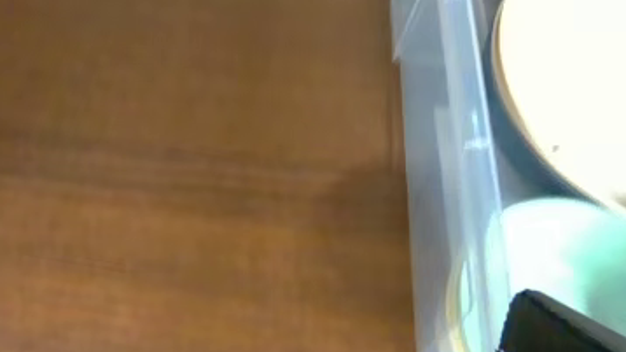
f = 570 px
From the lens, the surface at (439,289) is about thirteen inches away.
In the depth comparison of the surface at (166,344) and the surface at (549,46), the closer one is the surface at (166,344).
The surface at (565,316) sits three inches from the camera.
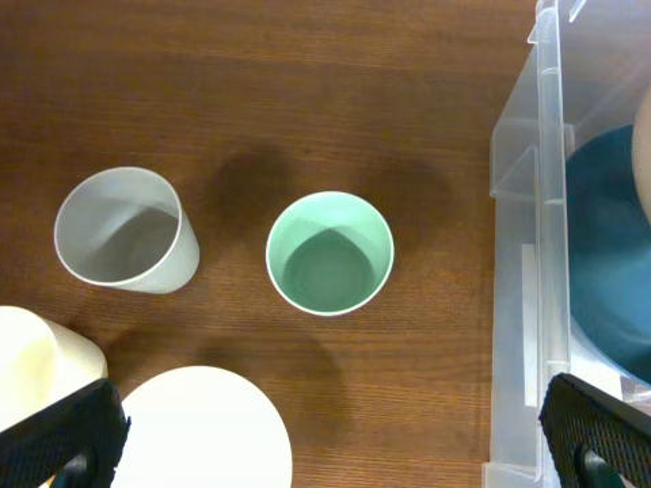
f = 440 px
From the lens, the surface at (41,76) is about sixteen inches away.
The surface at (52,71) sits sixteen inches from the camera.
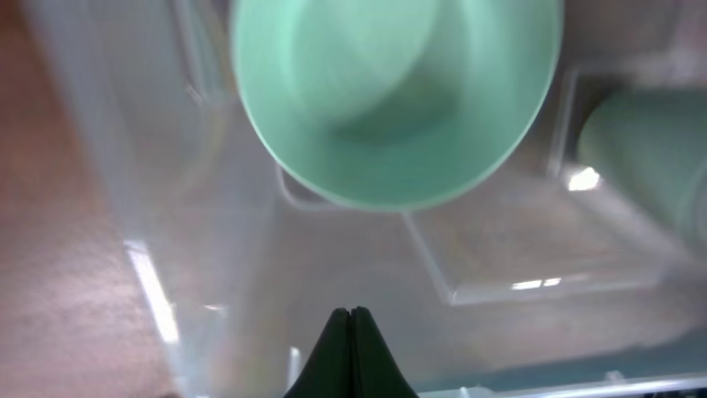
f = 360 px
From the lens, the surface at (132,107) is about eight inches away.
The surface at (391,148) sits eight inches from the camera.
